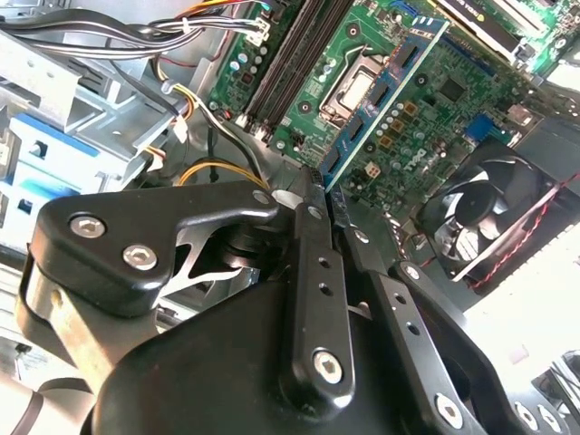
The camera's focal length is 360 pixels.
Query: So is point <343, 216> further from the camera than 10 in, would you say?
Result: No
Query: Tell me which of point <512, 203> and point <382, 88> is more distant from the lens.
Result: Point <512, 203>
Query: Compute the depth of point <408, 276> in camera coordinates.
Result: 4.5 in
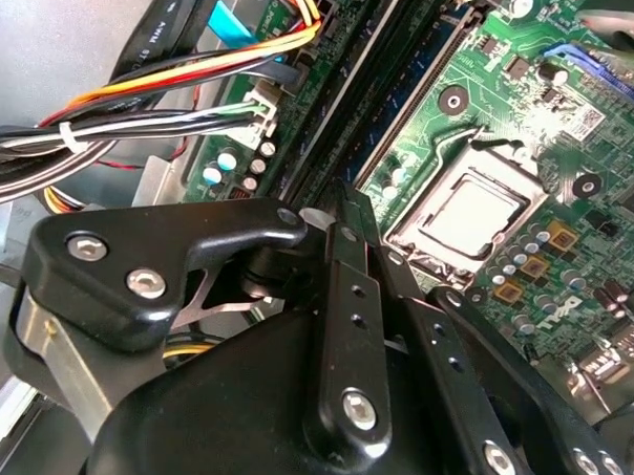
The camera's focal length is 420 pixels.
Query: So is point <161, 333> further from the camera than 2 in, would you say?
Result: Yes
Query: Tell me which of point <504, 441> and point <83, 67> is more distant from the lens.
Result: Point <83, 67>
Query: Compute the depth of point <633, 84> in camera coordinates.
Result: 5.5 in
